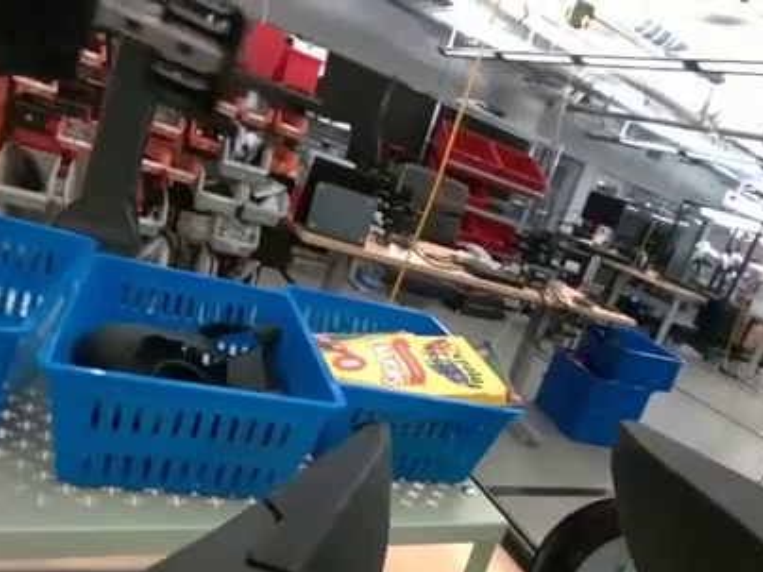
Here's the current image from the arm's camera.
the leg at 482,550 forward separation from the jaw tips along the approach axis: 6.8 inches
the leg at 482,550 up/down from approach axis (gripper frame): 6.6 inches down
